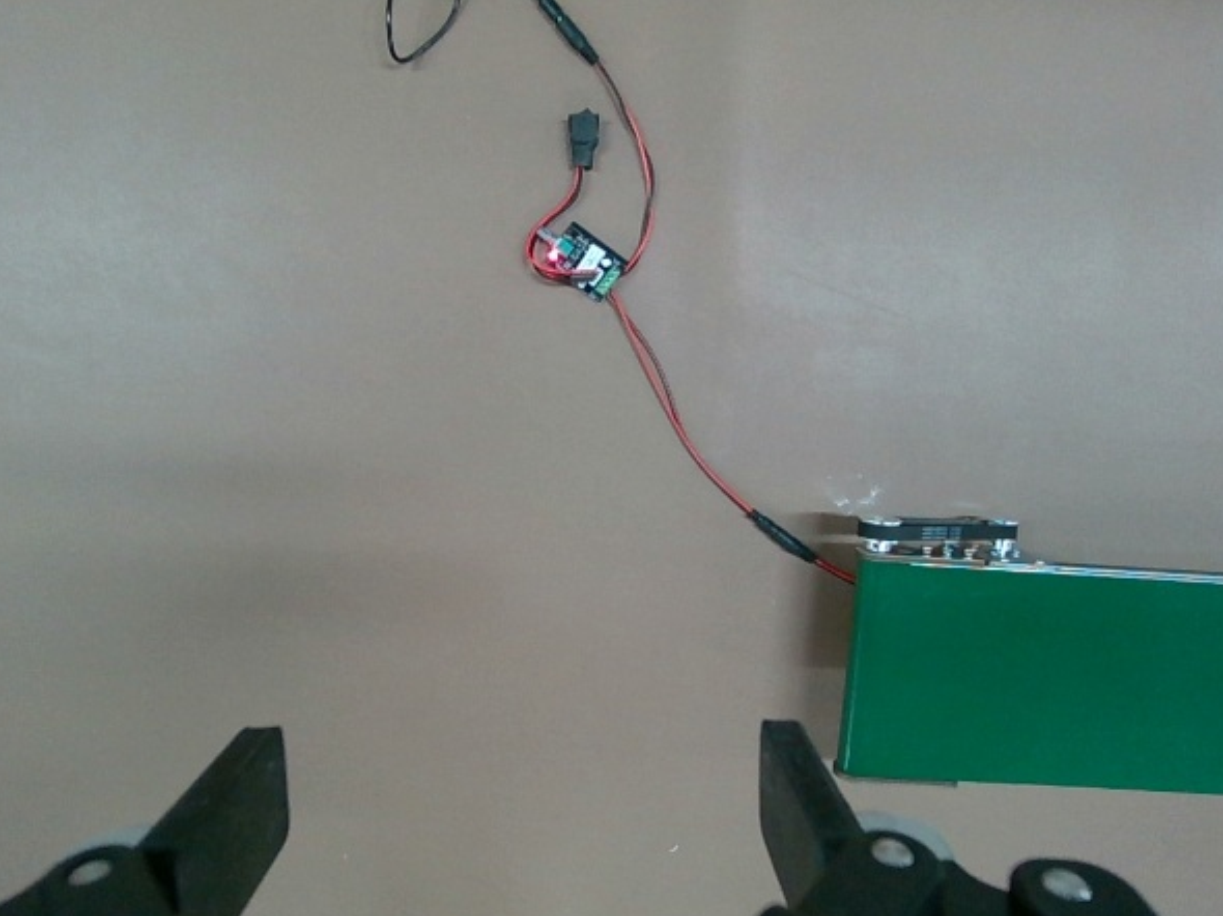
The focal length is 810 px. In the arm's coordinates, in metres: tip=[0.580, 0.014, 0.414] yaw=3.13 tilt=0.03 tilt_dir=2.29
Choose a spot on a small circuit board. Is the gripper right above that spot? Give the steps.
Small circuit board: at (579, 251)
Going straight down, the gripper lands at: (554, 461)
Gap right in the picture ≈ 0.020 m
Gap up in the picture ≈ 0.149 m
Picture right, in the arm's axes = (cos(yaw), sin(yaw)) = (cos(3.13), sin(3.13)) = (-1.000, 0.012)
Picture up, in the arm's axes = (-sin(yaw), cos(yaw)) = (-0.012, -1.000)
Move = gap right × picture right + gap up × picture up = 0.020 × (-1.000, 0.012) + 0.149 × (-0.012, -1.000) = (-0.022, -0.149) m
New position = tip + move = (0.580, 0.014) + (-0.022, -0.149) = (0.558, -0.135) m
Length of the move = √((-0.022)² + (-0.149)²) = 0.151 m
Lined up (within 0.02 m)? 0.151 ≥ 0.02, so no
